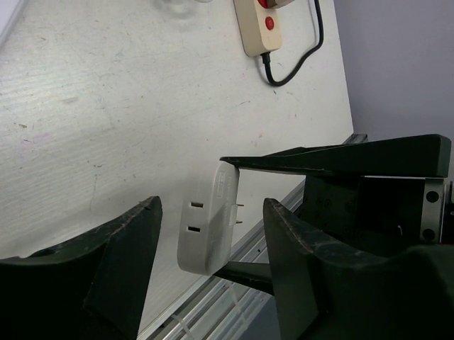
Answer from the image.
Would the plug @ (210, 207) need a longer hook than the beige power strip to pull it in to the camera?
No
If the plug were perfectly sharp in this shot, would any blur on the beige power strip come from it being in front of the focus or behind the focus?
Behind the focus
Scanning the gripper right-to-left across the camera view, does it line up with the beige power strip after or before crossing where it is now?
Before
